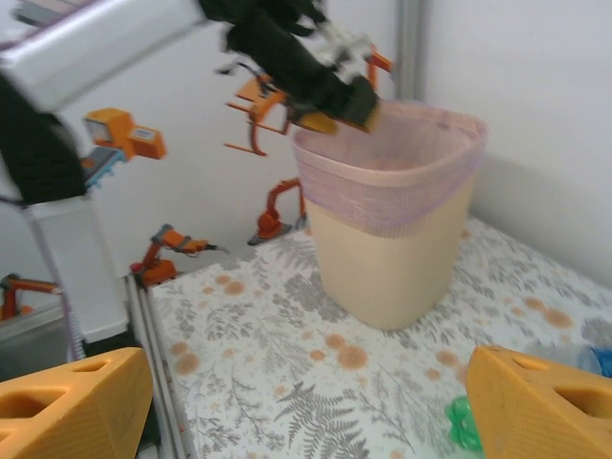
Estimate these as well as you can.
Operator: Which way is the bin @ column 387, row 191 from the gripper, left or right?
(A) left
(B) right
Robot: (B)
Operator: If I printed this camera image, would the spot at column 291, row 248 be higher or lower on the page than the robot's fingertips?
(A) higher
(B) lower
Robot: (A)
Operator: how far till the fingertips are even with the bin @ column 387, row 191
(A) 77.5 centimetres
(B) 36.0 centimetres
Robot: (B)
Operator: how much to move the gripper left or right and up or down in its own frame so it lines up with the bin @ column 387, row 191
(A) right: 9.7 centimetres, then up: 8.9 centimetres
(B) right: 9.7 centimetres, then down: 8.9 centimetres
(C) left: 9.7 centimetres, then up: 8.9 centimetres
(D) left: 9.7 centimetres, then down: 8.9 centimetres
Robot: (B)
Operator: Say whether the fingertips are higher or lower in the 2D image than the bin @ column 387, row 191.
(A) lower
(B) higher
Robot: (A)
